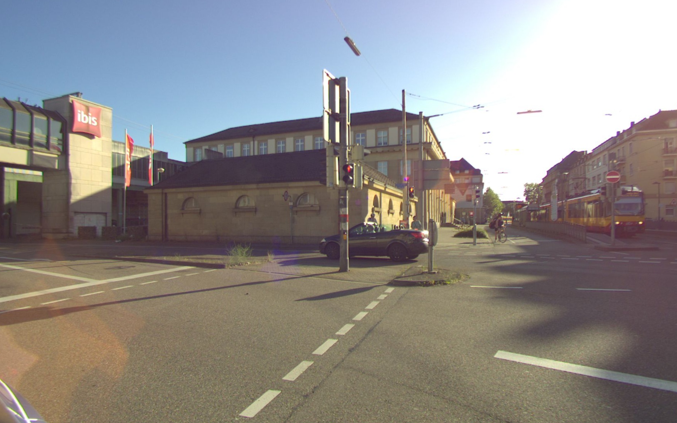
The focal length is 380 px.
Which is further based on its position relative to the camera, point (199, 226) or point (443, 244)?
point (199, 226)

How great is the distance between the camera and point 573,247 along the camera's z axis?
19449mm

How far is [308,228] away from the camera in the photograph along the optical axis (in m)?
22.2

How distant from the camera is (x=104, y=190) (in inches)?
1290

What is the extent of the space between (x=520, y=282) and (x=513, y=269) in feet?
7.74

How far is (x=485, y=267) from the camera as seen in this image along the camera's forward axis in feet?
34.9

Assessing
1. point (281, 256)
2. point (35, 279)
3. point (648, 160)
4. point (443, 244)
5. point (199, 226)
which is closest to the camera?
point (35, 279)

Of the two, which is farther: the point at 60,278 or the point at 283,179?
the point at 283,179

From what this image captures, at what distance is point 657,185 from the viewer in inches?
2414

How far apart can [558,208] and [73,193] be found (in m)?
40.3

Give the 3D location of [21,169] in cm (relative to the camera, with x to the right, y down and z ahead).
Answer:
(-2482, -317, 2894)

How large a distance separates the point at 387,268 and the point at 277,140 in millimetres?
44974

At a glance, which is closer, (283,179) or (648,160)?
(283,179)

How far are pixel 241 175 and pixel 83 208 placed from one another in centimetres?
1629

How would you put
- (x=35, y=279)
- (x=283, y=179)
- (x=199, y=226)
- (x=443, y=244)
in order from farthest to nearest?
(x=199, y=226) > (x=283, y=179) > (x=443, y=244) > (x=35, y=279)

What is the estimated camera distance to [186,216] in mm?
25225

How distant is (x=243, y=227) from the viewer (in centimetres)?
2367

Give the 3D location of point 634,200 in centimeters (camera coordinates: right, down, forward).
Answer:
(2040, -72, 2747)

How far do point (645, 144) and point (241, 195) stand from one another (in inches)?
2618

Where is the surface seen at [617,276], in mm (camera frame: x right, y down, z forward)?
(6332, 1442, 9016)

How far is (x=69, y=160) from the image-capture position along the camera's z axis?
2984cm

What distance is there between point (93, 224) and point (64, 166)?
203 inches

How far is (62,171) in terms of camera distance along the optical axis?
29.7 metres
